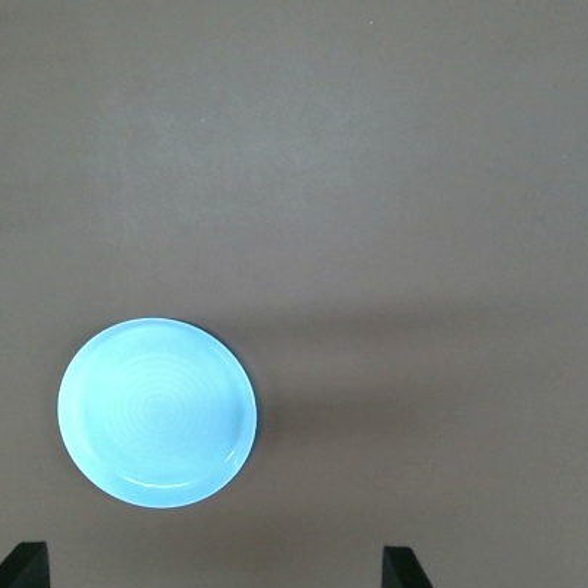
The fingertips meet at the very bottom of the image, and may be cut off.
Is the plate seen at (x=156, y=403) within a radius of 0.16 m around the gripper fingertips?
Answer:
No
